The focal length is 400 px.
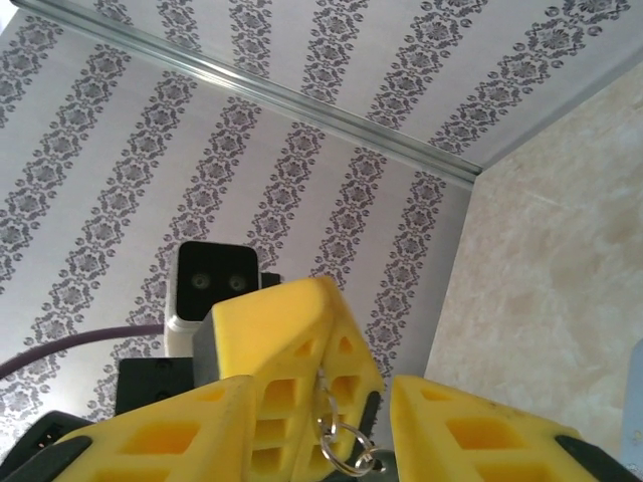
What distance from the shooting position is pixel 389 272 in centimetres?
75.8

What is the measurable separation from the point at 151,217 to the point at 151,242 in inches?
1.82

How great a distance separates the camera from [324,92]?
74.5cm

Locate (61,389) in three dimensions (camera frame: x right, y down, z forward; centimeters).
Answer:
(-42.5, 23.6, 64.0)

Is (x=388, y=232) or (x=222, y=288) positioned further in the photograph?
(x=388, y=232)

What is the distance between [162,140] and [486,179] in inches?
23.77

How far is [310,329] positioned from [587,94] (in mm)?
580

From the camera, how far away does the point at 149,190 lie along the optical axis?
2.361ft

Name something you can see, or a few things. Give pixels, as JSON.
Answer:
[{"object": "small key ring", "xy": [342, 447]}, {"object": "thin metal key", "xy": [378, 465]}]

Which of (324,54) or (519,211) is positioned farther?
(324,54)

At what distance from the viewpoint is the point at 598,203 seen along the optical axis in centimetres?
41.1

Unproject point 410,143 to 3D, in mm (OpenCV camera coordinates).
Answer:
(177, -204, 788)

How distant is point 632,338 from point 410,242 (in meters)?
0.473

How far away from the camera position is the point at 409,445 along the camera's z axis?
0.251ft

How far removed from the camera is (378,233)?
771 millimetres

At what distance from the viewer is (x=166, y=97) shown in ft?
2.485

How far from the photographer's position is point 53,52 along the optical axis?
74.0 cm

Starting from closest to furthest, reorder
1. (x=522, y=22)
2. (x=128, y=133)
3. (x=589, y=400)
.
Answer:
(x=589, y=400), (x=522, y=22), (x=128, y=133)
